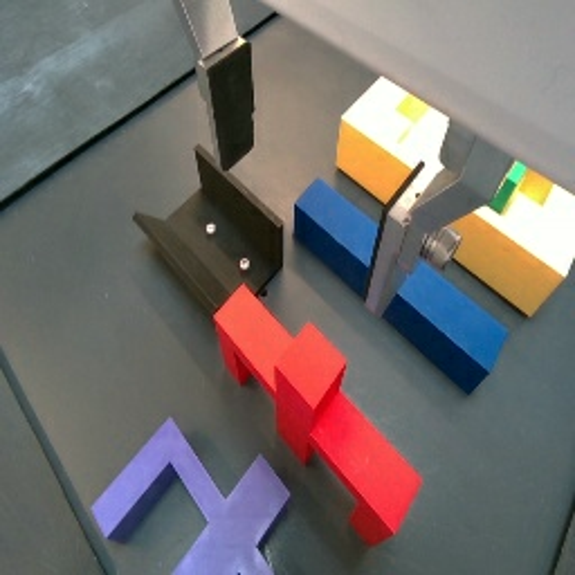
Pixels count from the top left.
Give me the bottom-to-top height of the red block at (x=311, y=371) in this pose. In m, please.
0.100 meters
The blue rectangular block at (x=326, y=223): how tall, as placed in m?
0.037 meters
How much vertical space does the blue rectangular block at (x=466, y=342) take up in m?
0.037 meters
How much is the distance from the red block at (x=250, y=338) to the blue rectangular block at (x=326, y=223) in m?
0.127 meters
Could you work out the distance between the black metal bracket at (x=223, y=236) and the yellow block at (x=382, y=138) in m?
0.179 meters
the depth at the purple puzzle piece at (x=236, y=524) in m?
0.229 meters
